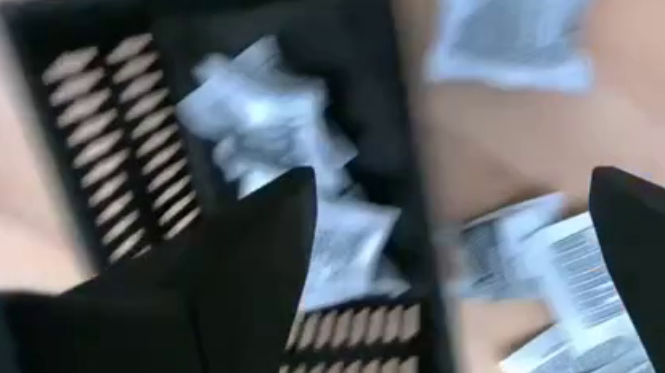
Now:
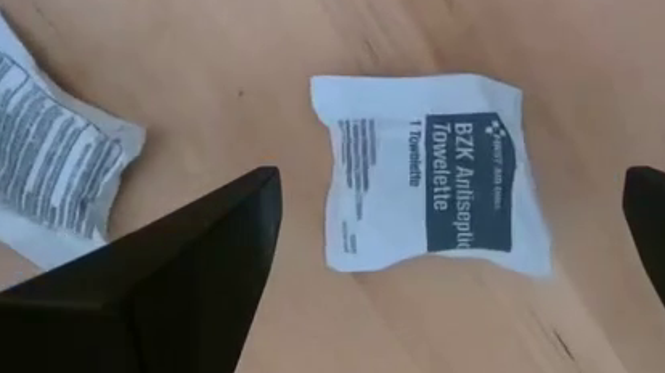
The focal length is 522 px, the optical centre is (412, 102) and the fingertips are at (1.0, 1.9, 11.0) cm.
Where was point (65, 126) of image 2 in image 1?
out of view
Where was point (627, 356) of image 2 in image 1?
out of view
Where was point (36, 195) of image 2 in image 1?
[532, 45]
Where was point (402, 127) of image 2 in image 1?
out of view
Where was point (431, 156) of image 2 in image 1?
out of view
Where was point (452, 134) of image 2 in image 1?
out of view
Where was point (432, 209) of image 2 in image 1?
out of view
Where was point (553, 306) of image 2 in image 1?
out of view
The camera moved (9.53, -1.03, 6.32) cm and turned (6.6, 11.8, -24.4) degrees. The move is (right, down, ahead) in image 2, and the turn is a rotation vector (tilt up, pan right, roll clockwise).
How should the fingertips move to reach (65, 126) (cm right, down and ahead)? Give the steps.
Match in image 1: out of view, so can't triangulate
Depth by eye ~ 11.7 cm
Right of the camera = (x - centre x) * depth / focal length = (65 - 412) * 11.7 / 522 = -7.8 cm
Down from the camera = (y - centre y) * depth / focal length = (126 - 102) * 11.7 / 522 = 0.5 cm
Offset = (right, down, depth) - fingertips = (-7.8, 0.5, 11.7) - (1.0, 1.9, 11.0) = (-8.8, -1.4, 0.7) cm
Is that point where the fingertips would close? no
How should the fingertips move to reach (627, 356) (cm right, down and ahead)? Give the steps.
Match in image 1: out of view, so can't triangulate
Depth by eye ~ 14.3 cm
Right of the camera = (x - centre x) * depth / focal length = (627 - 412) * 14.3 / 522 = 5.9 cm
Down from the camera = (y - centre y) * depth / focal length = (356 - 102) * 14.3 / 522 = 7.0 cm
Offset = (right, down, depth) - fingertips = (5.9, 7.0, 14.3) - (1.0, 1.9, 11.0) = (4.9, 5.1, 3.3) cm
Is that point where the fingertips would close? no
